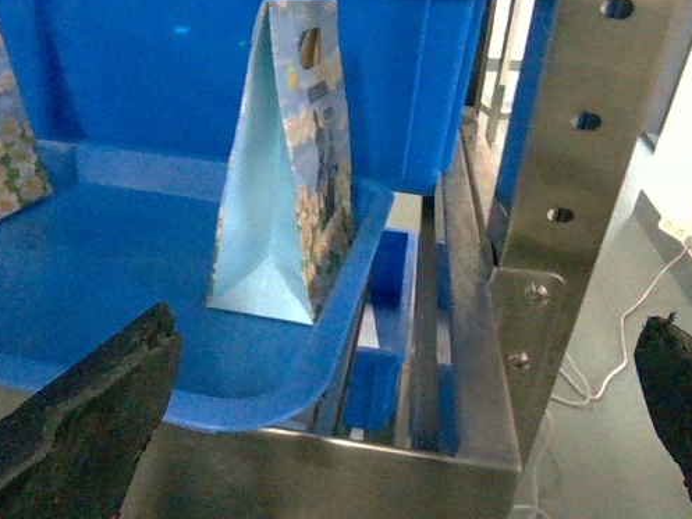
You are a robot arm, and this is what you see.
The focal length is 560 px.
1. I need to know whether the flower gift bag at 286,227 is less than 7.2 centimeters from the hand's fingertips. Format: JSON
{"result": false}
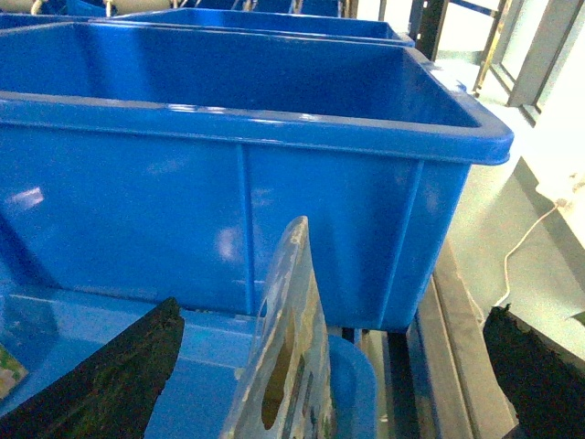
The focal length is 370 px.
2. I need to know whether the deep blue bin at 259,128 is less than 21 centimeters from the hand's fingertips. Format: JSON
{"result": true}
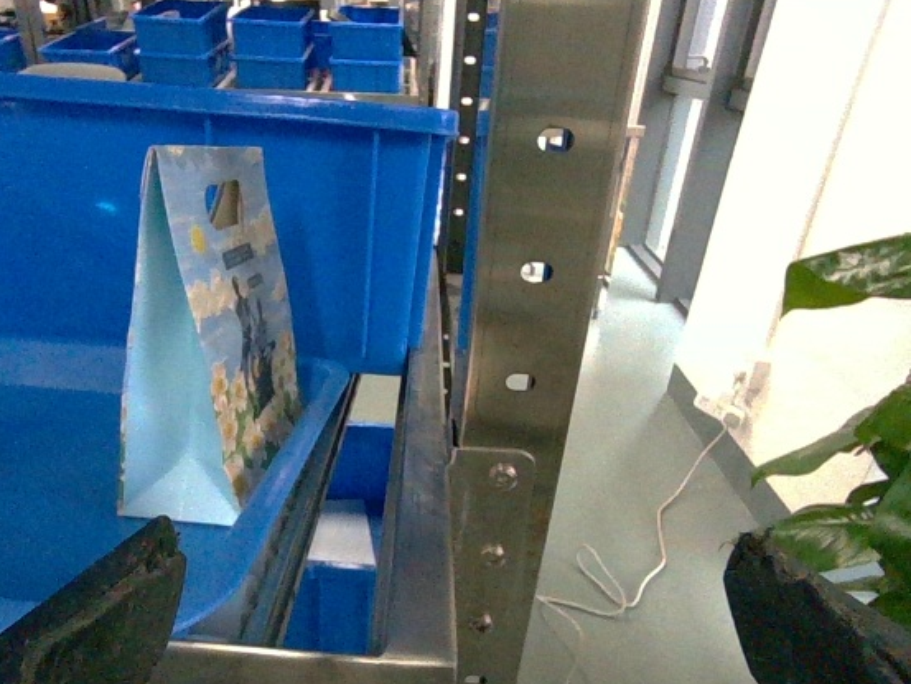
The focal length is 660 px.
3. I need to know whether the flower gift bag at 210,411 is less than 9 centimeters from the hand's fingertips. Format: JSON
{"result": false}
